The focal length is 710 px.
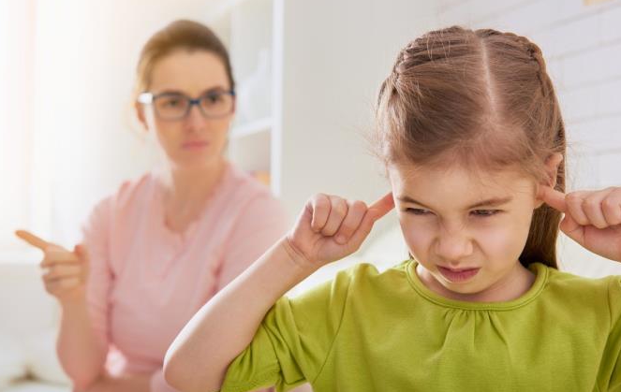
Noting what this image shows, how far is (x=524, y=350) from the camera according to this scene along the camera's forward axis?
2.03 feet

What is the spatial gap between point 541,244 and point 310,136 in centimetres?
81

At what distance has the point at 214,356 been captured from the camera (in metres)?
0.62

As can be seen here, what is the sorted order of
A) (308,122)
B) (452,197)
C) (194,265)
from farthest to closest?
(308,122) > (194,265) > (452,197)

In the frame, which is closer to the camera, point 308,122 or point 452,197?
point 452,197

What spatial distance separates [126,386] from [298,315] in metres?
0.49

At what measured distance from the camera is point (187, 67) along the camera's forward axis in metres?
1.12

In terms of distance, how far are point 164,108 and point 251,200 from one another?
0.23 metres

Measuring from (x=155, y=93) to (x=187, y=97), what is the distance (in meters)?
0.05

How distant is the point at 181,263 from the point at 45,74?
79 cm

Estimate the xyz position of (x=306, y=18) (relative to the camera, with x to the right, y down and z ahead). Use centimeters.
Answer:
(-1, -36, 144)

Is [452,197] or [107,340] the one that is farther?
[107,340]

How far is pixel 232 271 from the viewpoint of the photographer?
98 cm

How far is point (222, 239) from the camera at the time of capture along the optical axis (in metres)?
1.01

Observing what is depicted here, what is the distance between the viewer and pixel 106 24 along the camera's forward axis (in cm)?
167

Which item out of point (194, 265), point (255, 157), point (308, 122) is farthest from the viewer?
point (255, 157)

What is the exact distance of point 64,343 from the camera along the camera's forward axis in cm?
102

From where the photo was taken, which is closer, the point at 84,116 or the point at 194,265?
the point at 194,265

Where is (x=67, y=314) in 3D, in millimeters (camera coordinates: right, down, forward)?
(-341, 167, 992)

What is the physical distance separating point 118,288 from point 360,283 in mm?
523

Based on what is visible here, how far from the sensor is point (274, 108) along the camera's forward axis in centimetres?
147

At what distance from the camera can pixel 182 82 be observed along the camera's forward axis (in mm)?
1125

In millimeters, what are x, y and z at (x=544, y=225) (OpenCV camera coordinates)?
(234, 30, 707)
